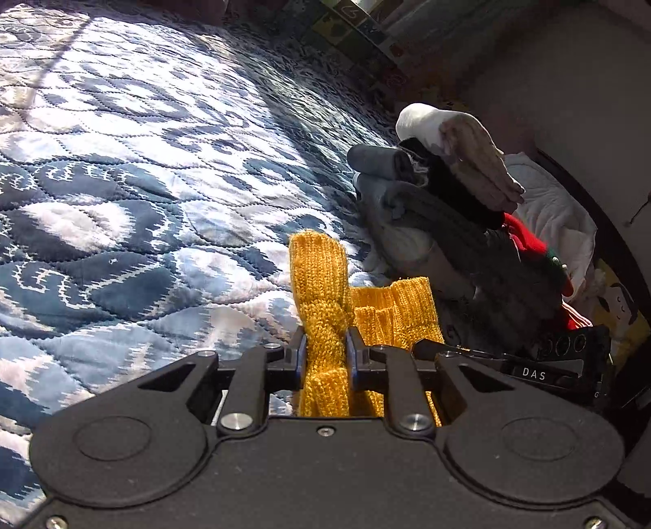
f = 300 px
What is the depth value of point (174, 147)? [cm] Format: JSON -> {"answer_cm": 23.9}
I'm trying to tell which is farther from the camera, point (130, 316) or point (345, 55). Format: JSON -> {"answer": "point (345, 55)"}
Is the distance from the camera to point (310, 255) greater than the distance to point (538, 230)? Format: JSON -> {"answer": false}
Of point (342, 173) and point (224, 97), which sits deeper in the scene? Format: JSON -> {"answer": "point (342, 173)"}
